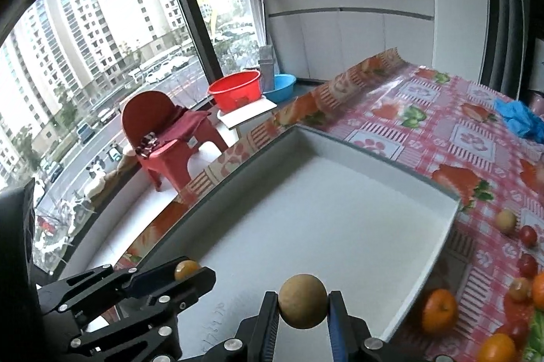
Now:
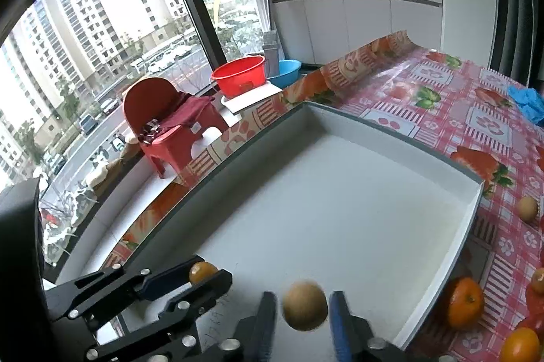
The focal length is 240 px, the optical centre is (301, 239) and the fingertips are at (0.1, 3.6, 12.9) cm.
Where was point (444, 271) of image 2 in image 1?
[418, 283]
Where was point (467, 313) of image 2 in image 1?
[441, 321]
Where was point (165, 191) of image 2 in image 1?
[165, 209]
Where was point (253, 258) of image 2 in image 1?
[249, 270]
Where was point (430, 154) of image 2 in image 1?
[411, 175]
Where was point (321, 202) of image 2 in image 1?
[309, 220]
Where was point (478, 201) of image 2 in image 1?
[456, 218]
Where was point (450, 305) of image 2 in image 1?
[424, 313]
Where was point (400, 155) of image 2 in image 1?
[383, 176]
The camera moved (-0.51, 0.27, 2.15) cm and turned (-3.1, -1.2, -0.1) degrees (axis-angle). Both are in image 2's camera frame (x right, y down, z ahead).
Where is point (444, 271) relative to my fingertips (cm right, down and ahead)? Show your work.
Same point in image 1: (418, 283)
Lens distortion: too large to triangulate
Depth by eye: about 13.7 cm
Right of the camera: about 9.4 cm
Down from the camera: about 2.1 cm
Offset = (right, down, depth) - fingertips = (9.4, 2.1, 13.7) - (0.1, 3.6, 12.9) = (9.3, -1.5, 0.8) cm
Would closing now pinch that exact spot? no
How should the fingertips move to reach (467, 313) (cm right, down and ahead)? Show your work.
Same point in image 1: (441, 321)
Lens distortion: too large to triangulate
Depth by eye: about 12.3 cm
Right of the camera: about 10.7 cm
Down from the camera: about 4.8 cm
Offset = (right, down, depth) - fingertips = (10.7, 4.8, 12.3) - (0.1, 3.6, 12.9) = (10.6, 1.2, -0.6) cm
Would closing now pinch that exact spot? no
